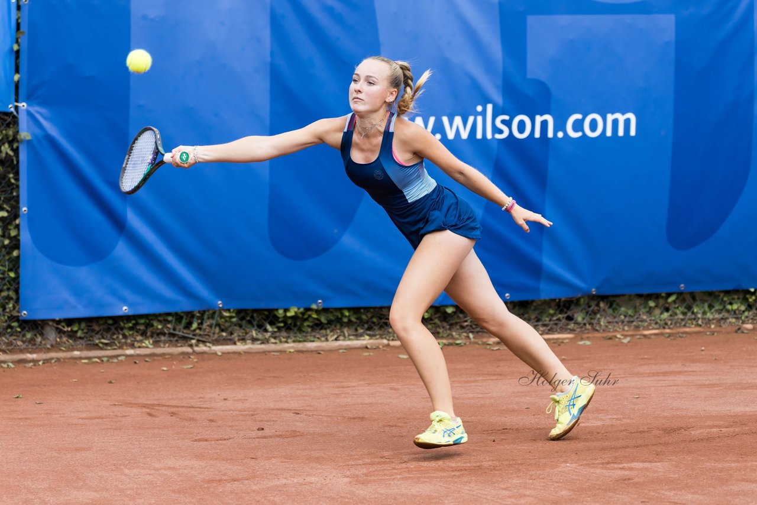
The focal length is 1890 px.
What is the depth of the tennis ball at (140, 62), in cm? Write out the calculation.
Endpoints: (125, 61), (152, 61)
Actual size: about 13.9 cm
Size in pixels = 152 - 125 = 27 px
Depth = focal length * actual size / size in pixels = 1890 * 13.9 / 27 = 973.0 cm
